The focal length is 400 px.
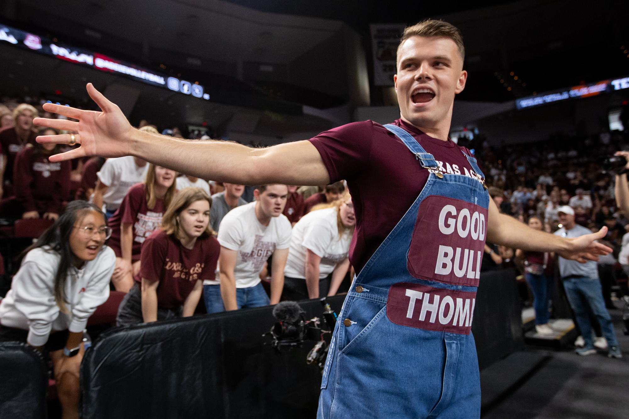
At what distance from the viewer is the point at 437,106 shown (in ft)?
4.39

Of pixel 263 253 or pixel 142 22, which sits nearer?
pixel 263 253

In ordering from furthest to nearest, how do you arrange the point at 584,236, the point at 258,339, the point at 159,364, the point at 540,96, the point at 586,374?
the point at 540,96
the point at 586,374
the point at 258,339
the point at 159,364
the point at 584,236

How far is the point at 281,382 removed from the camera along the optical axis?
278 cm

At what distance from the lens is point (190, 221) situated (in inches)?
121

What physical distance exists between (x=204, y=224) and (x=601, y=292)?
19.0 feet

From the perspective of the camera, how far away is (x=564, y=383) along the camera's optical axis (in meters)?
4.51

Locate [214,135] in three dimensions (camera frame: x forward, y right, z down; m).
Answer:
(18.05, -4.49, -3.34)

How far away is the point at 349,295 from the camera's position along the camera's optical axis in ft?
4.19

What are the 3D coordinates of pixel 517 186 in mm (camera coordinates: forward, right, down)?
(15852, 7975, -916)

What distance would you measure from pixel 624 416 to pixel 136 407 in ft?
13.6

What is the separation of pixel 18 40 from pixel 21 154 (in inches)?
337

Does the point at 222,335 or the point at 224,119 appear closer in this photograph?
the point at 222,335

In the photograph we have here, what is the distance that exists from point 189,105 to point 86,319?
1599 cm

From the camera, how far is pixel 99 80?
45.4 ft

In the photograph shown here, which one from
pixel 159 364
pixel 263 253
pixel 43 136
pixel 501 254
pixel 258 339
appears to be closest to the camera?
pixel 43 136

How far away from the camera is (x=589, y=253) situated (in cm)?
188

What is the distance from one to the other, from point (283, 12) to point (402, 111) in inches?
804

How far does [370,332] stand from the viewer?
117 cm

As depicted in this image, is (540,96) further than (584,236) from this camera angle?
Yes

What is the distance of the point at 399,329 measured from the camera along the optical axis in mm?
1156

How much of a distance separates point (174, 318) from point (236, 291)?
38.9 inches

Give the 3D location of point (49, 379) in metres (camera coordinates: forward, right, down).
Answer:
(2.72, -1.79, 1.15)
